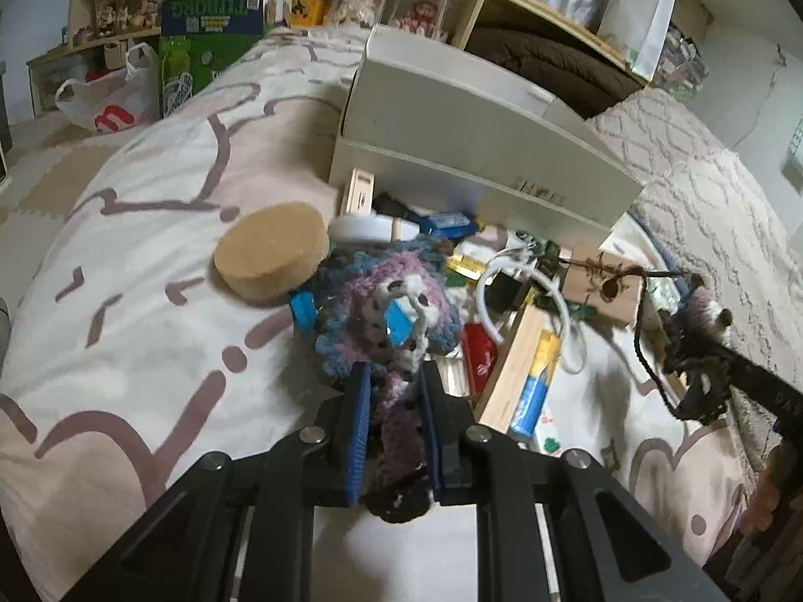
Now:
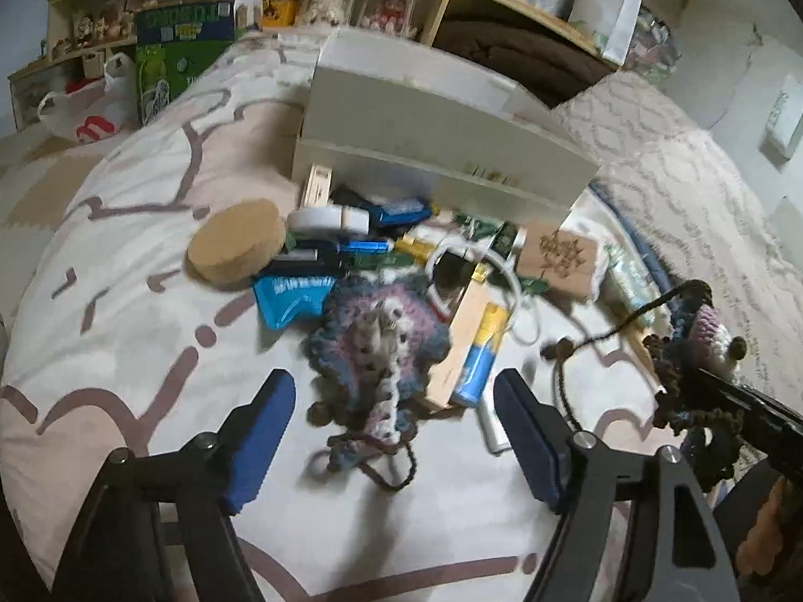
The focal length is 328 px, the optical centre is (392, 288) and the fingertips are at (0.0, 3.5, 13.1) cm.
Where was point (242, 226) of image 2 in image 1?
[282, 233]
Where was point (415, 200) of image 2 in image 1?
[460, 213]
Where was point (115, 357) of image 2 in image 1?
[126, 378]
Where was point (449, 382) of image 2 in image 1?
[507, 414]
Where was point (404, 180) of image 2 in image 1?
[449, 190]
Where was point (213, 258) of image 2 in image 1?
[246, 268]
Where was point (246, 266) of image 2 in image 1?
[285, 280]
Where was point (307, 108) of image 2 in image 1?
[348, 105]
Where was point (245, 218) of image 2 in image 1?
[285, 224]
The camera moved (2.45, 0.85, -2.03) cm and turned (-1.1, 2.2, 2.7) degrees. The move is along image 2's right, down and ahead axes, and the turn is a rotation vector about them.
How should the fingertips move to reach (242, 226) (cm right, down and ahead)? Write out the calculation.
Same point in image 1: (282, 233)
Lens distortion: too large to triangulate
Depth by eye ~ 18.9 cm
Right of the camera ~ -9.4 cm
Down from the camera ~ -3.9 cm
Offset = (right, down, depth) - fingertips = (-9.4, -3.9, 18.9) - (0.0, 3.5, 13.1) = (-9.4, -7.4, 5.8) cm
Is that point where the fingertips would close? no
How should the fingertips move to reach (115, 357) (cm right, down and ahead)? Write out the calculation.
Same point in image 1: (126, 378)
Lens distortion: too large to triangulate
Depth by eye ~ 13.2 cm
Right of the camera ~ -15.6 cm
Down from the camera ~ 3.9 cm
Offset = (right, down, depth) - fingertips = (-15.6, 3.9, 13.2) - (0.0, 3.5, 13.1) = (-15.6, 0.4, 0.1) cm
Is that point where the fingertips would close? no
